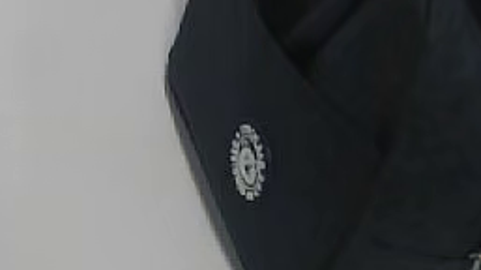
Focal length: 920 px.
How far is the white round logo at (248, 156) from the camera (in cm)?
38.0
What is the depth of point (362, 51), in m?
0.313
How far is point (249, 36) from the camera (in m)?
0.373
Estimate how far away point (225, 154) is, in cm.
40.1
